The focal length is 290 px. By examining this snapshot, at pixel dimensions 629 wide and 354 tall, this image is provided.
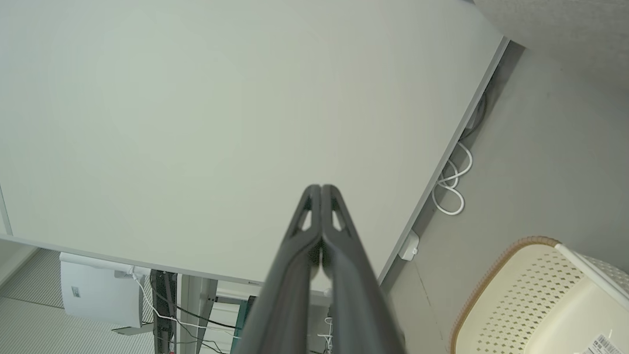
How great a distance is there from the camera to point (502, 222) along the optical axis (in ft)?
2.06

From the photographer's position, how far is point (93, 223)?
832 millimetres

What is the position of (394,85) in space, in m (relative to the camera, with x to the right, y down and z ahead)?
(0.191, -0.221, 0.678)

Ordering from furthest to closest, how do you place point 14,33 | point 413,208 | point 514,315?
point 413,208, point 14,33, point 514,315

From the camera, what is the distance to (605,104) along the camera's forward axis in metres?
0.46

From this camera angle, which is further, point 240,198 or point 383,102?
point 240,198

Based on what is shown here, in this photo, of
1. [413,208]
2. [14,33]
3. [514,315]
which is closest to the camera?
[514,315]

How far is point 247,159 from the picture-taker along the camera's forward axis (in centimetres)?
75.7

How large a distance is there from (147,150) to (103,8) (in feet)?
1.04

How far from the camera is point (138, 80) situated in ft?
2.12

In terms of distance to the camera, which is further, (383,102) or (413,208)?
(413,208)

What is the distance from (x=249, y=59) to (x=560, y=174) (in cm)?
67.6

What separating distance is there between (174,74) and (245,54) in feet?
0.55

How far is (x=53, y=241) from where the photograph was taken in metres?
0.86

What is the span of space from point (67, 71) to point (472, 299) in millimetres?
933

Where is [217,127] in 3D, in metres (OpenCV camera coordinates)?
(-0.237, -0.122, 0.712)

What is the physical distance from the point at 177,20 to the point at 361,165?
0.54 meters

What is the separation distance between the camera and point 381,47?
2.091 ft

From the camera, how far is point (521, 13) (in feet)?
0.92

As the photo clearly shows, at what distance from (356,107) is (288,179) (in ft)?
0.86

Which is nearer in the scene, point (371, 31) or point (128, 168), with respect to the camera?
point (371, 31)

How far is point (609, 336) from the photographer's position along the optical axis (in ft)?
1.21

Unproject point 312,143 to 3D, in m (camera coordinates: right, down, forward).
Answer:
(-0.004, -0.087, 0.742)
